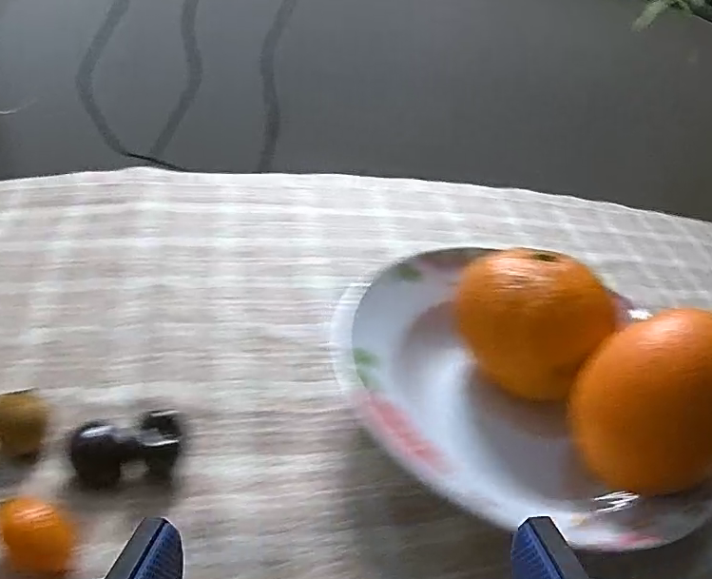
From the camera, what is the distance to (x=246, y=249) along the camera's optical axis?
330 millimetres

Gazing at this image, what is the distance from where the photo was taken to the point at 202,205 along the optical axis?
36.3cm

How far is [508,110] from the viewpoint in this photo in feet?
2.347

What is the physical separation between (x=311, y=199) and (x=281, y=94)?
31.5 centimetres

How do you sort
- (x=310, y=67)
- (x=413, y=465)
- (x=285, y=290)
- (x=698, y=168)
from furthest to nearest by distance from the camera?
(x=698, y=168)
(x=310, y=67)
(x=285, y=290)
(x=413, y=465)

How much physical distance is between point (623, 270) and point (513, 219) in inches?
3.44

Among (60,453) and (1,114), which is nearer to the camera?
(60,453)

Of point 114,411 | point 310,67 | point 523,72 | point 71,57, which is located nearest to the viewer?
point 114,411

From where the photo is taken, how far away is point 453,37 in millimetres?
645

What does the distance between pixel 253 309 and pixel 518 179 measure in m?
0.589

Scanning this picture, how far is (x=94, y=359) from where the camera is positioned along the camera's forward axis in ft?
0.800

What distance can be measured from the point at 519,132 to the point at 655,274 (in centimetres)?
39.7

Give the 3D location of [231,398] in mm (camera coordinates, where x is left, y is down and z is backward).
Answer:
(52, 45, -238)

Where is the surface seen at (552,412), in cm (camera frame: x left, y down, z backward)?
(-8.8, 5.3, -24.7)

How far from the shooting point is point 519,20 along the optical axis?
0.644 metres

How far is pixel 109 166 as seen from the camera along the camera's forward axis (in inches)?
24.96

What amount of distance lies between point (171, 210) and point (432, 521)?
248mm

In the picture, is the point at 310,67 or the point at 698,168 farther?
the point at 698,168

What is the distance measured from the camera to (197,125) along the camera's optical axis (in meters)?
0.638

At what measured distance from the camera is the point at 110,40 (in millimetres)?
549

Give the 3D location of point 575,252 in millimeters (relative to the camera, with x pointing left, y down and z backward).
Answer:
(-154, -29, -392)

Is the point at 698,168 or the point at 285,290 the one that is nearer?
the point at 285,290

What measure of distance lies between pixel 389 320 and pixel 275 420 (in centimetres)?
6.7
